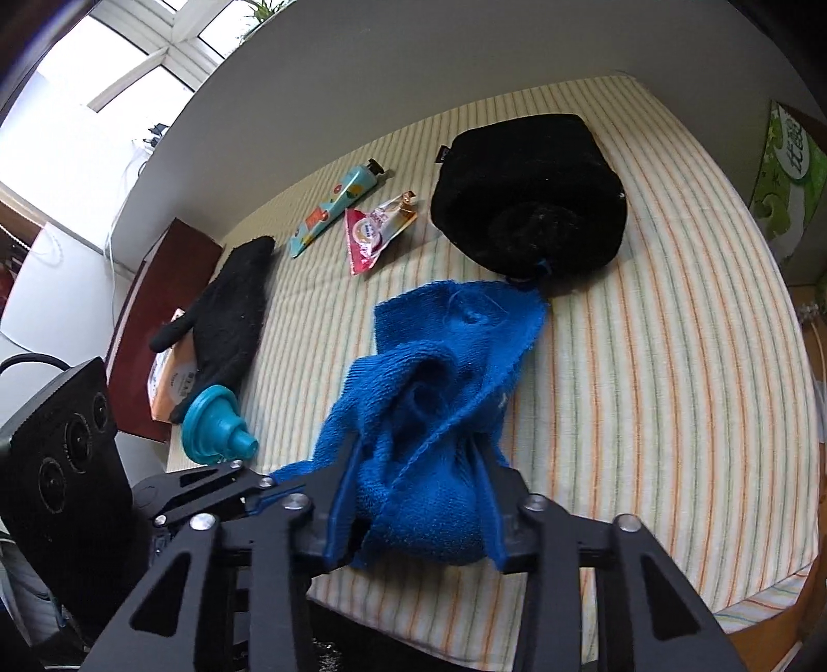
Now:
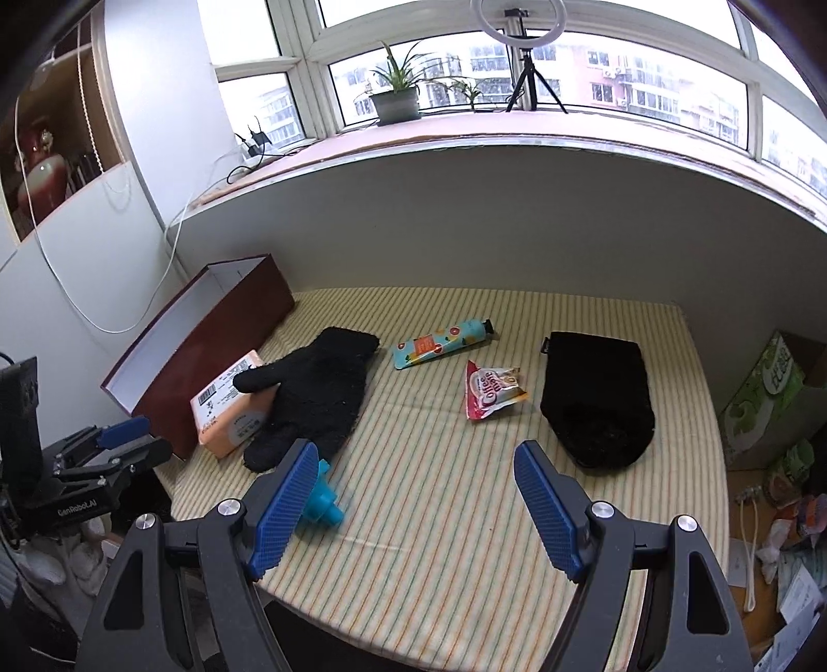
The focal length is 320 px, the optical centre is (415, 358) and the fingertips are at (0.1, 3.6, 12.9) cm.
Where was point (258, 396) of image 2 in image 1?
[179, 348]
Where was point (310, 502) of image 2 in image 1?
[209, 435]
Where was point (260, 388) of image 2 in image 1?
[175, 340]
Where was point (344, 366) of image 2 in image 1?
[239, 280]
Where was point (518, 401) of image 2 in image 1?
[409, 228]
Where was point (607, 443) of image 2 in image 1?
[537, 232]
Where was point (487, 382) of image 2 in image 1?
[373, 223]
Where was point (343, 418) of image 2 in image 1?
[245, 333]
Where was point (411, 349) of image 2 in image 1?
[304, 231]
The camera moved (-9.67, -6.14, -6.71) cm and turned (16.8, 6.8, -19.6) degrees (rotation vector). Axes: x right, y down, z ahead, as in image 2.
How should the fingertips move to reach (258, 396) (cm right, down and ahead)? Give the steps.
In image 1: (179, 348)
Lens distortion: too large to triangulate
Depth by eye ≈ 29.3 cm
Right of the camera ≈ -15.9 cm
Down from the camera ≈ 3.8 cm
Offset = (right, down, depth) − fingertips = (-15.9, 3.8, 29.3) − (0.1, 3.6, 12.9) = (-16.0, 0.2, 16.4) cm
If I closed now, would that point be between the fingertips? no
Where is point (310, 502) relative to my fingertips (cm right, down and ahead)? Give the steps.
In image 1: (209, 435)
Lens distortion: too large to triangulate
Depth by eye ≈ 21.1 cm
Right of the camera ≈ -7.8 cm
Down from the camera ≈ 10.7 cm
Offset = (right, down, depth) − fingertips = (-7.8, 10.7, 21.1) − (0.1, 3.6, 12.9) = (-7.9, 7.1, 8.2) cm
If I closed now, would that point be between the fingertips? no
